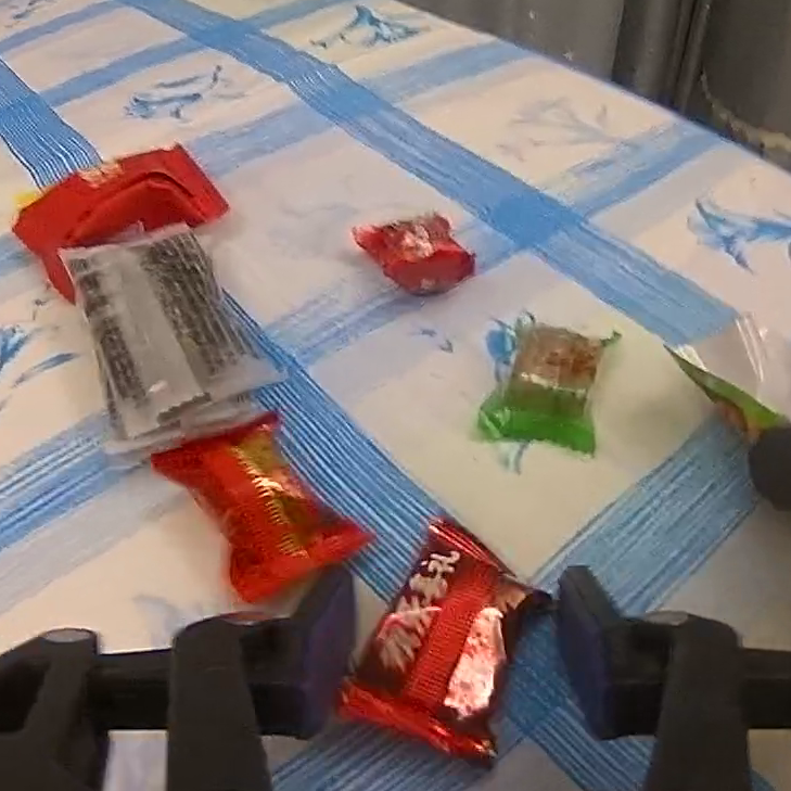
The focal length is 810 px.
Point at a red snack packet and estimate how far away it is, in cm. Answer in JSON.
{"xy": [284, 534], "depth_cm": 16.6}
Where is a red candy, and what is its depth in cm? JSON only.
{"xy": [145, 191], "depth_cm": 24.1}
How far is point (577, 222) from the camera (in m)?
0.273
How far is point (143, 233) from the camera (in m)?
0.247
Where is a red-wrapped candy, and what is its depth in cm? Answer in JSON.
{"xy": [417, 255], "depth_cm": 23.0}
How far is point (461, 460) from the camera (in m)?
0.200
